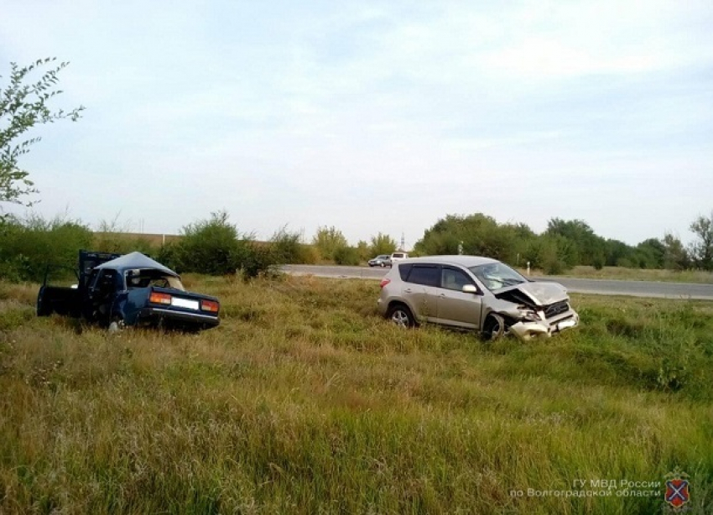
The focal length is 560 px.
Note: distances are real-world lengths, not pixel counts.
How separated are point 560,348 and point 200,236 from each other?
22913 mm

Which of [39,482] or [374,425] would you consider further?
[374,425]

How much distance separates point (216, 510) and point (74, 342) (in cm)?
514

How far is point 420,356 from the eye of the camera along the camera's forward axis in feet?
30.9

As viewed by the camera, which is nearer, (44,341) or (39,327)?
(44,341)

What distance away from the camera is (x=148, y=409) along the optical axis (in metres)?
4.80

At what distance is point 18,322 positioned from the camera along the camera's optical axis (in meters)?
10.4

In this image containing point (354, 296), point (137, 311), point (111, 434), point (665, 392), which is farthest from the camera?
point (354, 296)

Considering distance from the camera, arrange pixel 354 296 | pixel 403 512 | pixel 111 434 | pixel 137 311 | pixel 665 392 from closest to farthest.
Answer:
1. pixel 403 512
2. pixel 111 434
3. pixel 665 392
4. pixel 137 311
5. pixel 354 296

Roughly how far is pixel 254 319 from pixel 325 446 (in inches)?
396

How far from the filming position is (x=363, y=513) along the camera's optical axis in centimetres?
354

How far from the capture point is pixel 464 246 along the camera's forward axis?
49656 millimetres

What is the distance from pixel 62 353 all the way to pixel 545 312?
8.14 metres

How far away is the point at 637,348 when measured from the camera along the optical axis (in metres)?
9.17

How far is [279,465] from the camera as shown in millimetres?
4062

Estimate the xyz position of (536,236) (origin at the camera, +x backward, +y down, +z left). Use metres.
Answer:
(-51.41, -1.87, -16.39)

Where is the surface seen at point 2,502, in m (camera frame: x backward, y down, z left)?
(-3.59, 1.56, 2.25)

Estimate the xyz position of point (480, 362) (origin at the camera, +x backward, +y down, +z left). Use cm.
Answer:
(-909, 170, -199)

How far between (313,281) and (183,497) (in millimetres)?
19024

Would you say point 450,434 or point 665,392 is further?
point 665,392

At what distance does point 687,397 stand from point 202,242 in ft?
82.3

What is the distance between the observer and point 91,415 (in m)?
4.62

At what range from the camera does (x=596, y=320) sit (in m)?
12.0
